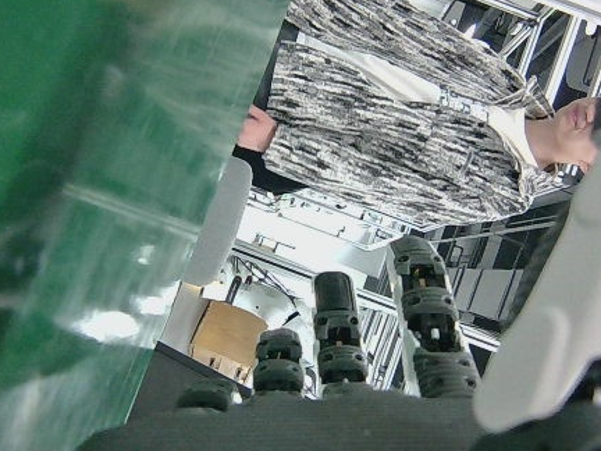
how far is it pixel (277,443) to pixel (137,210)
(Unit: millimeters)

116 millimeters.

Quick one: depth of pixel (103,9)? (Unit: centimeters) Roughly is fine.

14 centimeters.

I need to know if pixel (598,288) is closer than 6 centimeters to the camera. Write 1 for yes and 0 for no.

0

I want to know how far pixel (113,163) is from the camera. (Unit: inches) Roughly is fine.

7 inches.

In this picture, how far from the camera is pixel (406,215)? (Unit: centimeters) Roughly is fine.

146 centimeters.

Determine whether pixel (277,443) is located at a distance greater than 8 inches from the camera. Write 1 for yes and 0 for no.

0

